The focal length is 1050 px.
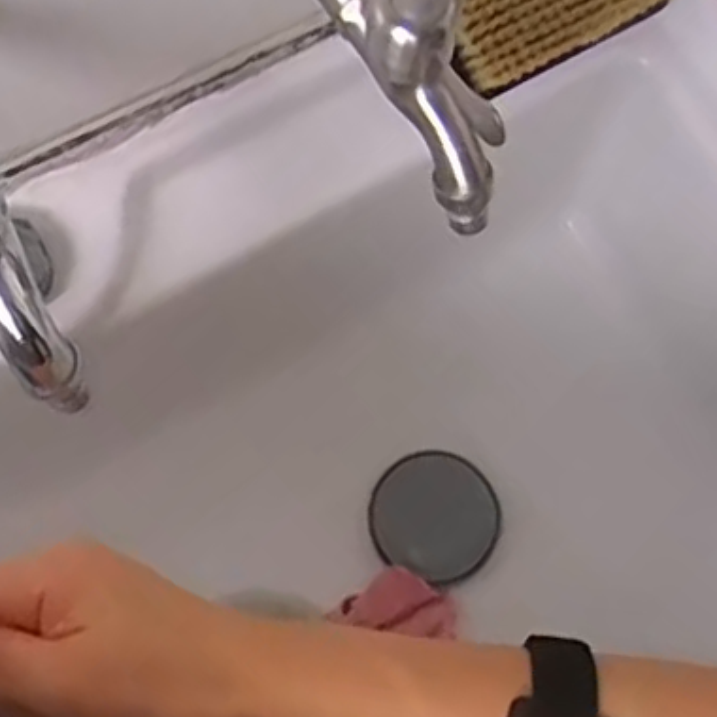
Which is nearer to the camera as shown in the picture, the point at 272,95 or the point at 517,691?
the point at 517,691

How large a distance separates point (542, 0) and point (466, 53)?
4.9 centimetres

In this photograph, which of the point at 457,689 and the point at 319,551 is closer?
the point at 457,689

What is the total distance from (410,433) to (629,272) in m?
0.19

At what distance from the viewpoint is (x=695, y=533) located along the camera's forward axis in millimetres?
679

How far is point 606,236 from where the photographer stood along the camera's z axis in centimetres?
71.4

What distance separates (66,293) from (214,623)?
219 millimetres

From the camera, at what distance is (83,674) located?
0.33 metres

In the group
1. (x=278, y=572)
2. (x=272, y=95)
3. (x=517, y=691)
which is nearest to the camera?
(x=517, y=691)

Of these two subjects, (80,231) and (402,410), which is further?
(402,410)

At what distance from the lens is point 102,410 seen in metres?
0.59

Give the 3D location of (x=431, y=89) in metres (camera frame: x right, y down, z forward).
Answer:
(0.024, -0.090, 0.348)

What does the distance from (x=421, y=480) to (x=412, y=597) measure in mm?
72

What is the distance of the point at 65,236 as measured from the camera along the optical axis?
0.51 meters

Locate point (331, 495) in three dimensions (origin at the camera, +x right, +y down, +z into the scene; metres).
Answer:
(-0.017, 0.086, 0.673)

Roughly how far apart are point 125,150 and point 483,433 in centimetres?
30.8

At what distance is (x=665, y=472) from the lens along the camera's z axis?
67.6 centimetres

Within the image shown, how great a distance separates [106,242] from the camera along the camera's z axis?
512 mm

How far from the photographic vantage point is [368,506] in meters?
0.68

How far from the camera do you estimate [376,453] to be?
0.68 meters

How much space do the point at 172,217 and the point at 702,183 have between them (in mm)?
305

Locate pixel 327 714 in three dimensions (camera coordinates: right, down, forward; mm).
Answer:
(-10, 110, 335)

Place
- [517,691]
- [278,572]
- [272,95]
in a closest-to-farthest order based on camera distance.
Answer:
1. [517,691]
2. [272,95]
3. [278,572]
